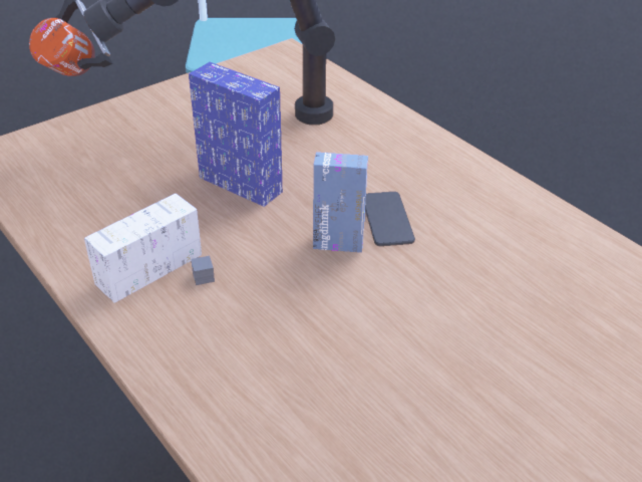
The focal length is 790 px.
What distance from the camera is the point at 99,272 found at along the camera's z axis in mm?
1309

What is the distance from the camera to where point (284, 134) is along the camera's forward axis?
5.675 feet

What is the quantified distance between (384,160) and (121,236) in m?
0.61

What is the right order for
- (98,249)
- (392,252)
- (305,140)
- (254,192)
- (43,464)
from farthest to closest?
(43,464), (305,140), (254,192), (392,252), (98,249)

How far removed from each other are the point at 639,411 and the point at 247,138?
799 millimetres

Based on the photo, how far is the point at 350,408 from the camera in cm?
116.1

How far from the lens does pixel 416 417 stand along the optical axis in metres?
1.15

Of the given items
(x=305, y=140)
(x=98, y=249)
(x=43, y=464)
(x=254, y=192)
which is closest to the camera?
(x=98, y=249)

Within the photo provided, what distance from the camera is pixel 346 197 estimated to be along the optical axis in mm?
1352

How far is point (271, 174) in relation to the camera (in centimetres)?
150.4

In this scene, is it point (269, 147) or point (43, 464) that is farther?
point (43, 464)

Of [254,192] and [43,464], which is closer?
[254,192]

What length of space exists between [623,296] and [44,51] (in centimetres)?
112.0

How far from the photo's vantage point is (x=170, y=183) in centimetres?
158.6

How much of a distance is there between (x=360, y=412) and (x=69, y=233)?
660 mm

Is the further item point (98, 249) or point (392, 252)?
point (392, 252)

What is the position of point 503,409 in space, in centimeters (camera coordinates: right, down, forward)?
(26.7, 24.7, 116.3)

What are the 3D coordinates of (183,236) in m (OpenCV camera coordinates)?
(-0.237, -0.008, 1.361)

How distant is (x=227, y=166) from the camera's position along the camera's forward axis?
5.011 ft

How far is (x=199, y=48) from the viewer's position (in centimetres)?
282.4

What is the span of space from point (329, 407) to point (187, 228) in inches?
16.12

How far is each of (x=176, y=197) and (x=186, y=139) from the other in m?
0.37

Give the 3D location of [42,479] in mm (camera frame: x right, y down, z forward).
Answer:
(-703, 602, 2000)
